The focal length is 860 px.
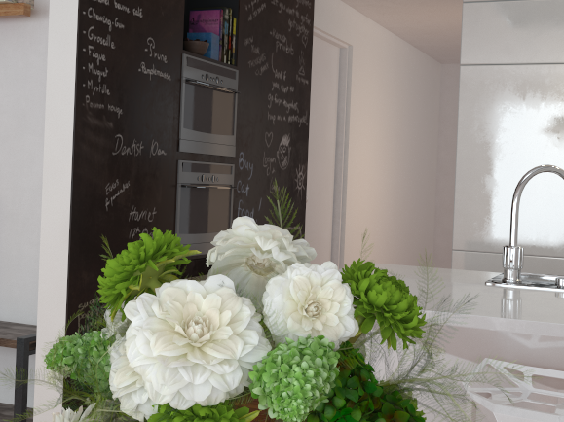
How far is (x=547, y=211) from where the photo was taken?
410cm

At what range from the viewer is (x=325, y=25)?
579 cm

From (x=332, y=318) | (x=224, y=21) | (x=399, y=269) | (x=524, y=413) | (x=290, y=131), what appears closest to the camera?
(x=332, y=318)

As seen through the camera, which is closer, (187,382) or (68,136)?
(187,382)

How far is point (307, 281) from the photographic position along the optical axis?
2.11 ft

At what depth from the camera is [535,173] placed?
2851 millimetres

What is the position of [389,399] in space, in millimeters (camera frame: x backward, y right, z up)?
(-724, 89, -157)

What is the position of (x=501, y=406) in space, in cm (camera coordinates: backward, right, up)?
(-205, 52, -46)

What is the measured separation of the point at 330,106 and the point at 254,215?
1619 mm

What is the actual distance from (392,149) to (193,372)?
6.90 meters

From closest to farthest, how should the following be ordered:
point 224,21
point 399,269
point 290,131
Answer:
point 399,269
point 224,21
point 290,131

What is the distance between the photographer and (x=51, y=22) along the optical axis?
133 inches

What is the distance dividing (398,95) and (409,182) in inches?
35.1

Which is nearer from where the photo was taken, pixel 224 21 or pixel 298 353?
pixel 298 353

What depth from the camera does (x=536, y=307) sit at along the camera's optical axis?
245 cm

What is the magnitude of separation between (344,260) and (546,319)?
4095 mm

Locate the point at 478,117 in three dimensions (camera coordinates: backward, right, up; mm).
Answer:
(-4219, 962, 460)

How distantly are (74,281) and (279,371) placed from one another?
292 cm

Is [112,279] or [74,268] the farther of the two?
[74,268]

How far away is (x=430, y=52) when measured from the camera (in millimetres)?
8165

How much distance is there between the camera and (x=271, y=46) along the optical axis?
497cm

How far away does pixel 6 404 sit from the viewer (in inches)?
163

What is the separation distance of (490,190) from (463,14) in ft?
2.89
